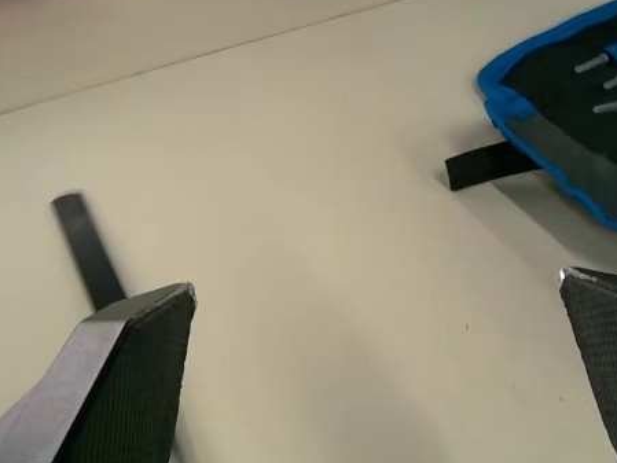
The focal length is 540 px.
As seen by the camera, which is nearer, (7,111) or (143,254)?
(143,254)

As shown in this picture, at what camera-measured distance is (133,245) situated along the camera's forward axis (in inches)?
7.86

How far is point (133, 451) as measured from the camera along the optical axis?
0.072 metres

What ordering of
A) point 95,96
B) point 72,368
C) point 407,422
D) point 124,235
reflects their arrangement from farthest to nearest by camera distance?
point 95,96 > point 124,235 > point 407,422 > point 72,368

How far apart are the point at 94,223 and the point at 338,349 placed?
0.103 metres

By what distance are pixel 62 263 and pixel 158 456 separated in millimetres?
132

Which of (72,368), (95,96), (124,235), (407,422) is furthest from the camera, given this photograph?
(95,96)

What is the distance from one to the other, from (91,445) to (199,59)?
0.246 m

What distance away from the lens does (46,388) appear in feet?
0.211

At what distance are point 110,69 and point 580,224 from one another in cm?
22.9

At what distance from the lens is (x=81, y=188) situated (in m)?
0.216

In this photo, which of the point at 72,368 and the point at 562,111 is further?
the point at 562,111

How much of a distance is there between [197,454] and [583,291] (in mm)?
112

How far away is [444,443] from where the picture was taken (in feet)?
0.526

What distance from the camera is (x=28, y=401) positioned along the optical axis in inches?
2.46

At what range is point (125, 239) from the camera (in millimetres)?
201

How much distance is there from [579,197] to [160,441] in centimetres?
20.1

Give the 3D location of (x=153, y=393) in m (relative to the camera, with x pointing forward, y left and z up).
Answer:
(0.079, 0.023, -0.024)

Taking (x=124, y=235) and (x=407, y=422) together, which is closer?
(x=407, y=422)

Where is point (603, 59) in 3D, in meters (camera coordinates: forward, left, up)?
(0.287, -0.160, 0.093)

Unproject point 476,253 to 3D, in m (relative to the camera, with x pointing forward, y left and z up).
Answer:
(0.209, -0.066, -0.009)

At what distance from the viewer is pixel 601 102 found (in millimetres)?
264

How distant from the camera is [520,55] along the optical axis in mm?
292
